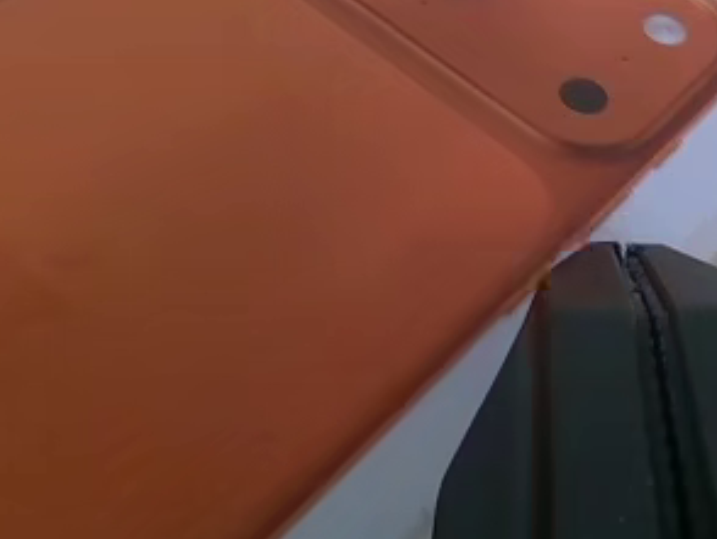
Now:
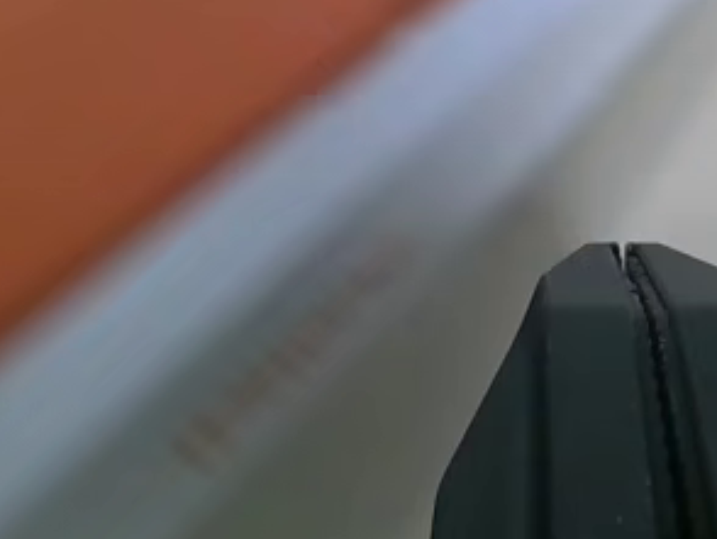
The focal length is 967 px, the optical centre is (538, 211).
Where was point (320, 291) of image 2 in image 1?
hidden
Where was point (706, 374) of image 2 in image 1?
on the gripper
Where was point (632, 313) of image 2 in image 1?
on the gripper
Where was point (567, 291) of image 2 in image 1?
on the gripper
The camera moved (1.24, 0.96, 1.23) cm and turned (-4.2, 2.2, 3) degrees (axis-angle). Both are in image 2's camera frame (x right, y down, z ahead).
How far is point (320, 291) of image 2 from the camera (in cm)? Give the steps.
Match in image 1: hidden, so can't triangulate
Depth ≈ 9.9 cm
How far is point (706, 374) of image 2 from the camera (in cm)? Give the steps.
Match in image 1: it moves with the camera, so can't triangulate
Depth ≈ 6.9 cm
